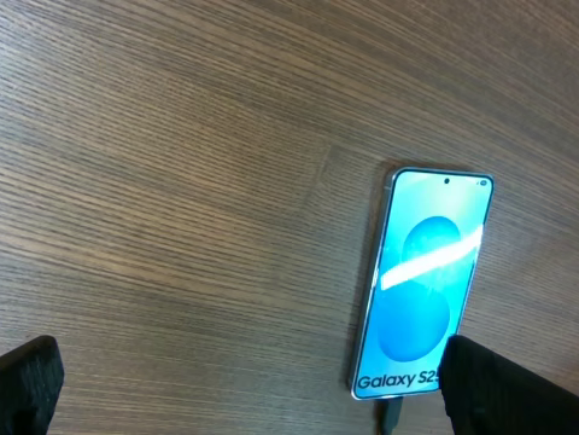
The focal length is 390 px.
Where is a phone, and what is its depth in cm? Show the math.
Location: (437, 209)
Edges: (397, 395), (443, 170)
Apparent size = √((443 − 397)² + (395 − 170)²) = 230 px
Actual size ≈ 14.4 cm
Distance from the camera = focal length × actual size ÷ apparent size = 390 × 14.4 ÷ 230 = 24.4 cm
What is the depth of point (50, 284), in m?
0.183
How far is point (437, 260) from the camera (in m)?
0.232
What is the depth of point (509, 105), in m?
0.229
